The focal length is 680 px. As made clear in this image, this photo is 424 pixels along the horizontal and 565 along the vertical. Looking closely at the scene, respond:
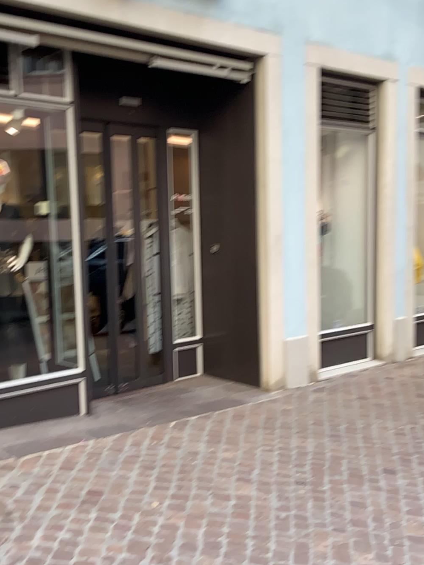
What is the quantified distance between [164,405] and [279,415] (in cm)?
84

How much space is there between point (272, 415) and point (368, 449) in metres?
0.83

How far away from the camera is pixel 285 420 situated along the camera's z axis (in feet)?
15.2

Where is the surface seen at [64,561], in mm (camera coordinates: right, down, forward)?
(-572, 1089, 2612)

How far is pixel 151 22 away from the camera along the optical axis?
176 inches

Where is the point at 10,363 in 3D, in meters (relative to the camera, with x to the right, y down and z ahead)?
(-1.37, 0.55, 4.57)

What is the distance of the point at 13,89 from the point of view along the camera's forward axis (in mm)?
4338

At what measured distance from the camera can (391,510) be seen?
130 inches

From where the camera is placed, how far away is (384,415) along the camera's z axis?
4.84 metres

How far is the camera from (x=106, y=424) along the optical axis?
436cm

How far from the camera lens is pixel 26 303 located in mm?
4700

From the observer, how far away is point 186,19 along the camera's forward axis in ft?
15.3

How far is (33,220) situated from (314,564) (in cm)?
315

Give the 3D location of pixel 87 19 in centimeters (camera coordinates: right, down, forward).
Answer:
(-76, -161, 416)

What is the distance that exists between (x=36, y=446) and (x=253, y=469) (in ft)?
4.09

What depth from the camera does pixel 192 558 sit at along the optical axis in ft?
8.88
